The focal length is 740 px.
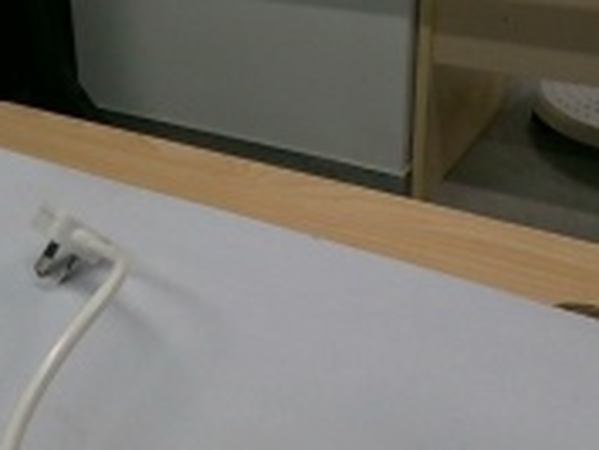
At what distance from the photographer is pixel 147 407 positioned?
12.16 inches

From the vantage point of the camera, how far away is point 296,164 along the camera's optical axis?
170.1 cm

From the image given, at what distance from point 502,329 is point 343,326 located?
0.07m

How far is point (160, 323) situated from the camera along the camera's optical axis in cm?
35.8

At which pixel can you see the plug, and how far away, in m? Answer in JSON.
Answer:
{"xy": [59, 245], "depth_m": 0.379}

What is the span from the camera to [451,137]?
5.646 feet

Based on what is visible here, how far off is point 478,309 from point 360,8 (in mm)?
1204

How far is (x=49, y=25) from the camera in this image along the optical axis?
4.736 ft

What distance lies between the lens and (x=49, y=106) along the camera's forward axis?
151.4 centimetres

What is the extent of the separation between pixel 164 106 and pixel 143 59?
12.1 centimetres

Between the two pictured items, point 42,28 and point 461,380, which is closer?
point 461,380

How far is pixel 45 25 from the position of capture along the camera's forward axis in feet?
4.72

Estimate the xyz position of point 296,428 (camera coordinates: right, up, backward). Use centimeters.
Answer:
(-0.2, -8.4, -29.7)

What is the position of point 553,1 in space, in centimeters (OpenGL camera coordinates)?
(43.5, 38.2, -132.3)

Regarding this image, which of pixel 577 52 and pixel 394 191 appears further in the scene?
pixel 394 191

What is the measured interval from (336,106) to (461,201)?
35.8 centimetres

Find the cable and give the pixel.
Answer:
[18,421]

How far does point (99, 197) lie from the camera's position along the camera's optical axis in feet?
1.53

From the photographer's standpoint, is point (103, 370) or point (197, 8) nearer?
point (103, 370)
